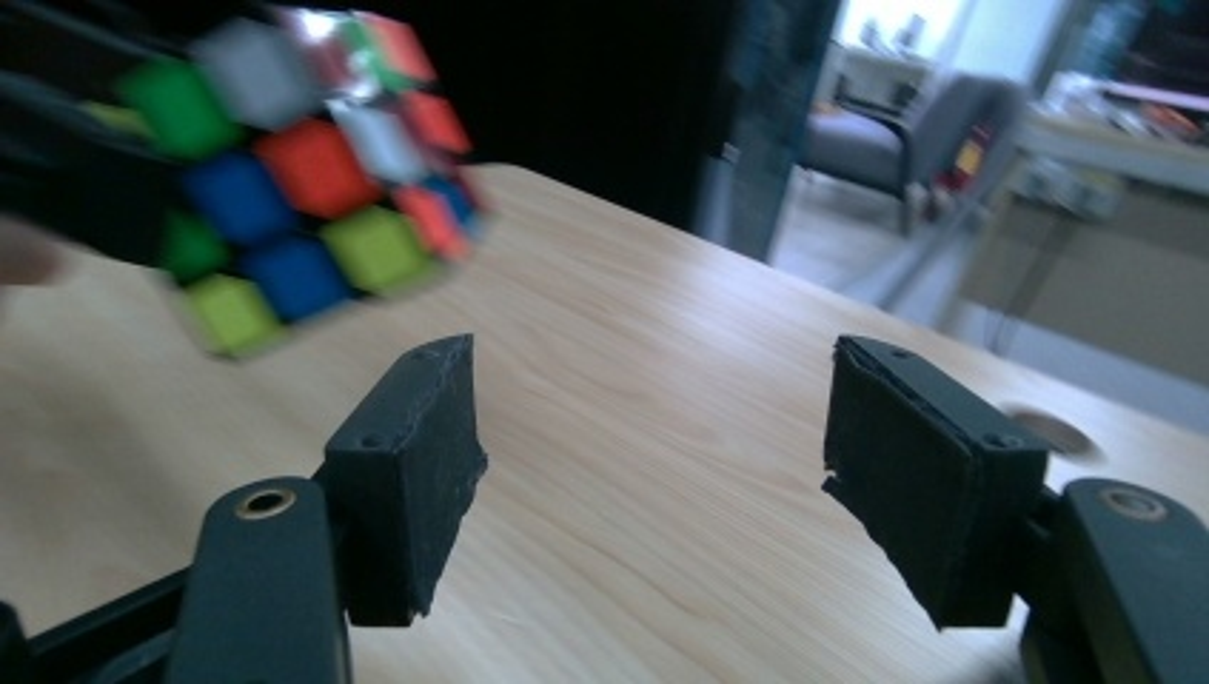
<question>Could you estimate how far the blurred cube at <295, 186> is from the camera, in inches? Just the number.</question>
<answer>4.7</answer>
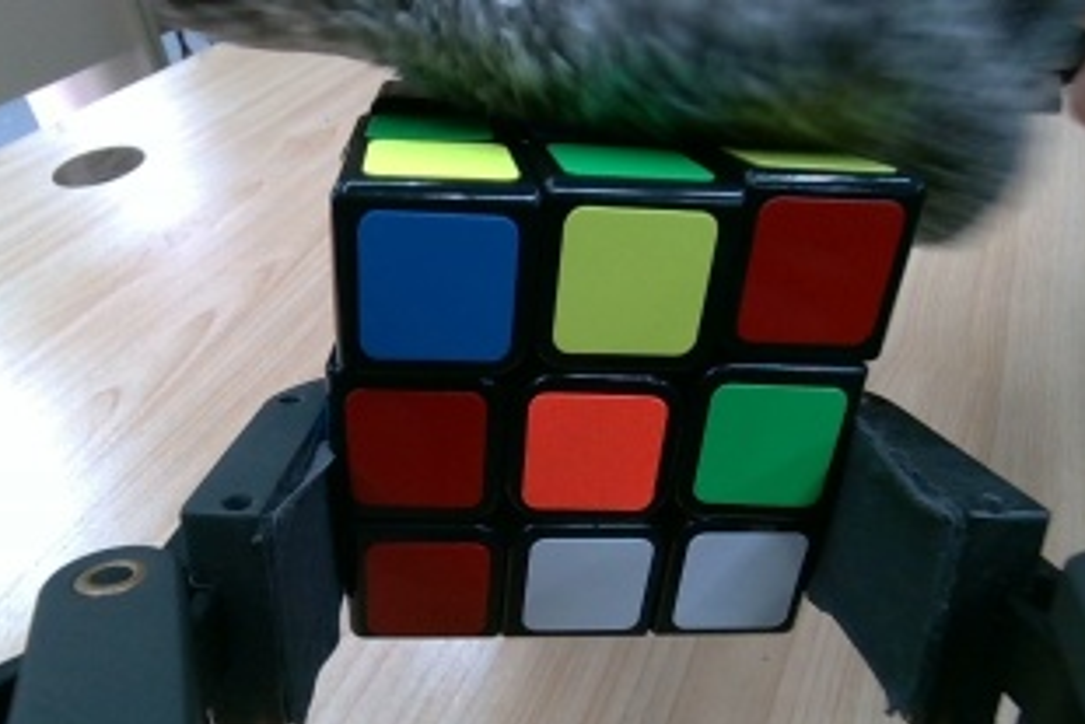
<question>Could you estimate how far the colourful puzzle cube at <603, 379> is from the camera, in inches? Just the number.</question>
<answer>3.2</answer>
